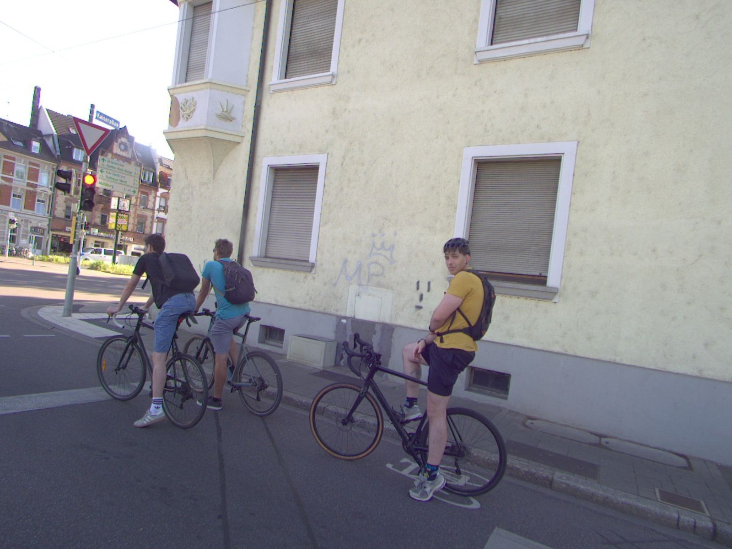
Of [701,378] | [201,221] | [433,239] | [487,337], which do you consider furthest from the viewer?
[201,221]

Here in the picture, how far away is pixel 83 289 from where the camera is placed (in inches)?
683

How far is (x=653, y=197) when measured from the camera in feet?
19.1

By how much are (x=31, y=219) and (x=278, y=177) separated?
56223 mm

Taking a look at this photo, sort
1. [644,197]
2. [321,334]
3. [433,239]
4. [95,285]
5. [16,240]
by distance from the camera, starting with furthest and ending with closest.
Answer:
1. [16,240]
2. [95,285]
3. [321,334]
4. [433,239]
5. [644,197]

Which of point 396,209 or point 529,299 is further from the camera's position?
point 396,209

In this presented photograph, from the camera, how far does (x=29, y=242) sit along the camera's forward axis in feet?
167

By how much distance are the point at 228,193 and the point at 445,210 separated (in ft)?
15.4

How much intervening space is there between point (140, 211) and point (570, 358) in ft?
221

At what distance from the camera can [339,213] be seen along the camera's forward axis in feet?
26.0

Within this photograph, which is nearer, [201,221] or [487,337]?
[487,337]

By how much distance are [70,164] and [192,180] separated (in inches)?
2204

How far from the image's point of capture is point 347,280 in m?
7.80

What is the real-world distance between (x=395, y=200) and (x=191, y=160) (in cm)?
500

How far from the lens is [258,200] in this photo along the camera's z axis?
29.1 ft

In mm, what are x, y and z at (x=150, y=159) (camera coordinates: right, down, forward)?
(-32630, -16777, 67101)

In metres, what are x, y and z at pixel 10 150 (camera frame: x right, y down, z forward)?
(-39.26, -13.16, 48.05)

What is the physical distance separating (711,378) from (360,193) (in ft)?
17.4

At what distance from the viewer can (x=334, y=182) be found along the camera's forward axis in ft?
26.3

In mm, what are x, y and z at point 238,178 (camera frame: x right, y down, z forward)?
(-2615, -1886, 9165)

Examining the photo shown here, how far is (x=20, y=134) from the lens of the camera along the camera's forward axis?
2046 inches

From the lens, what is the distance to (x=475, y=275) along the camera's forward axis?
11.7ft

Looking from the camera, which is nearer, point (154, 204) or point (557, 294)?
point (557, 294)
